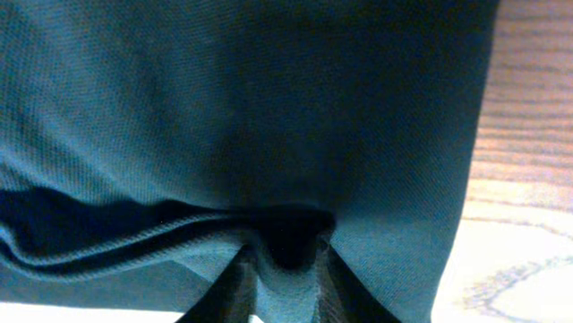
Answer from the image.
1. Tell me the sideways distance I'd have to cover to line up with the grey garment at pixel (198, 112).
3.0 cm left.
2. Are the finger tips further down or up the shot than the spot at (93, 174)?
Down.
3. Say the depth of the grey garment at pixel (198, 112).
10.3 cm.
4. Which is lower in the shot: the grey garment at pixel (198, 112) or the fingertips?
The fingertips.
